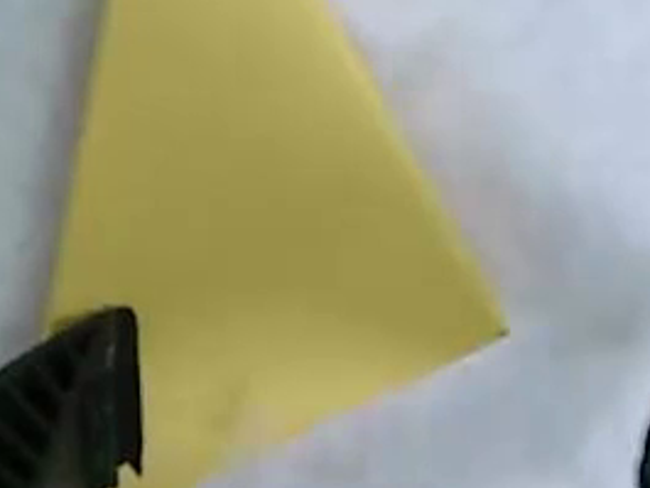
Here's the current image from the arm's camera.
<question>Can you see the yellow triangle? True or false?</question>
<answer>True</answer>
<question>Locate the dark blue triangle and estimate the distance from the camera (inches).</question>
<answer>I can't tell, because I don't see any dark blue triangle.</answer>
